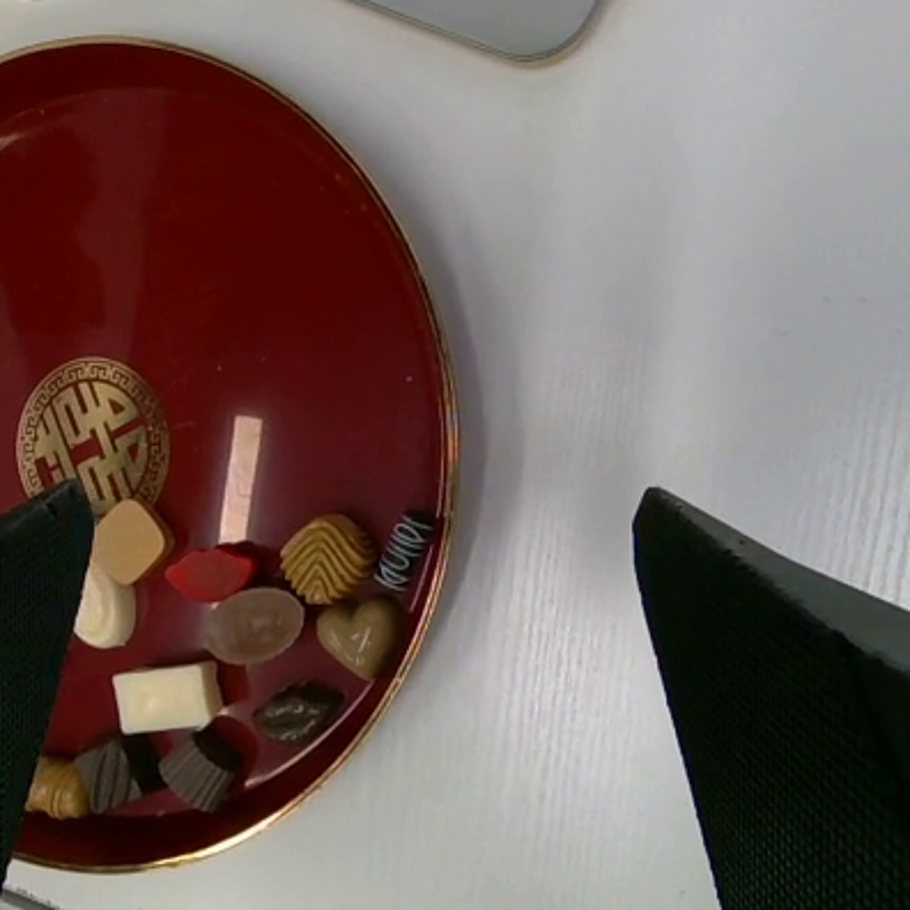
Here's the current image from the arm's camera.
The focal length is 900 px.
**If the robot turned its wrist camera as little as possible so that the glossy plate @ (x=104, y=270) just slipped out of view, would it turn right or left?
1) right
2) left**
1)

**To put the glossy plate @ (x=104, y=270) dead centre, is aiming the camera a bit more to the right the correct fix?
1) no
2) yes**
1)

